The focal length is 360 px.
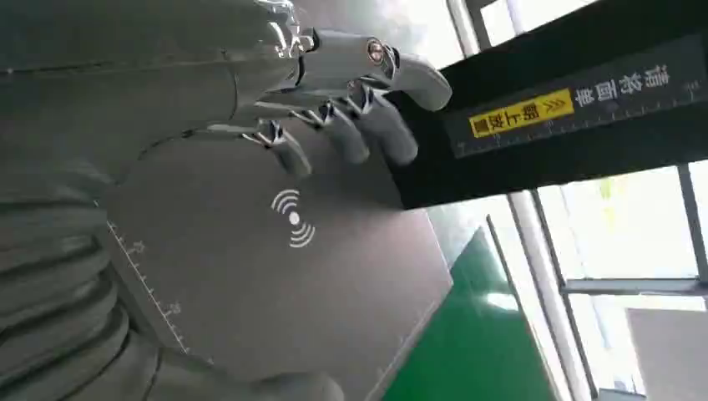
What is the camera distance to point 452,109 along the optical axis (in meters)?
0.369

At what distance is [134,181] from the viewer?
231 millimetres

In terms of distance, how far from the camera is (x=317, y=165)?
36.2 cm
